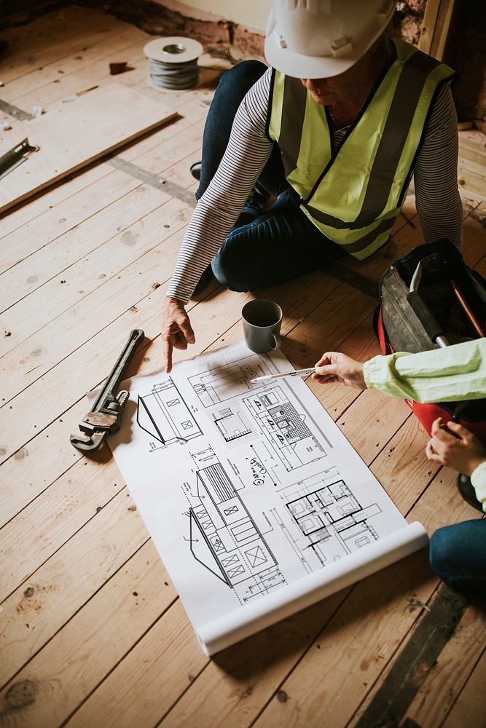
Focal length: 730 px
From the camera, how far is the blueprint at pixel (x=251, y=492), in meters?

~1.413 meters

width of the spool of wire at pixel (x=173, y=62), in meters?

~0.199 meters

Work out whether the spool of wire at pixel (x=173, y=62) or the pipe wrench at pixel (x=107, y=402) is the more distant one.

the spool of wire

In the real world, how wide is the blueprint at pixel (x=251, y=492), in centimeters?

~42.2 centimeters

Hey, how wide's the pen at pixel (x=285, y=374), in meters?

~0.009 meters

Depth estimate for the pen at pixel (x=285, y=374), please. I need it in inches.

~60.2 inches

